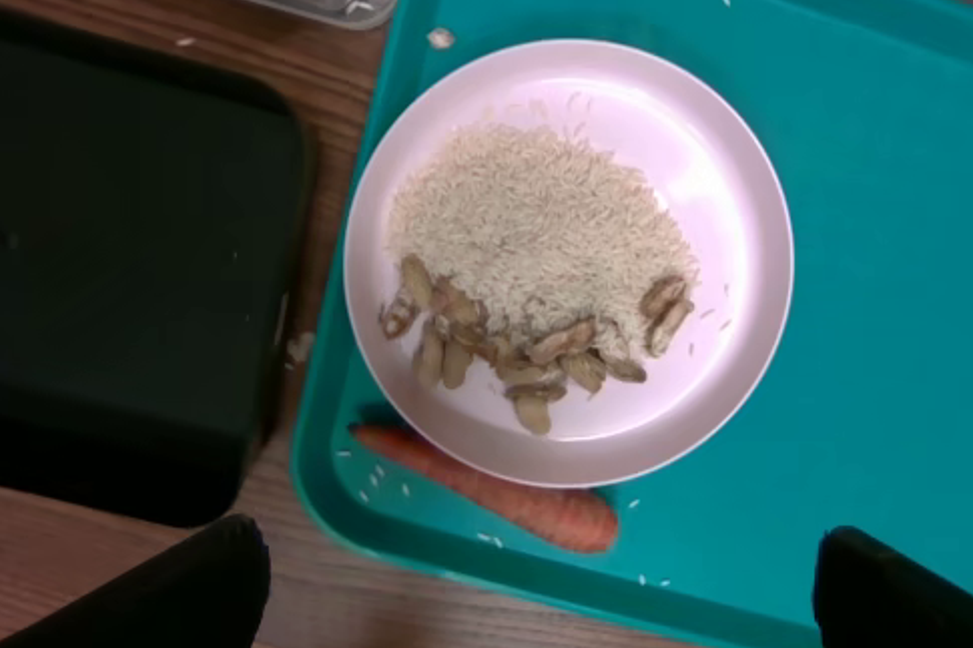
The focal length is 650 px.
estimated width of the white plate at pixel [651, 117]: 19 cm
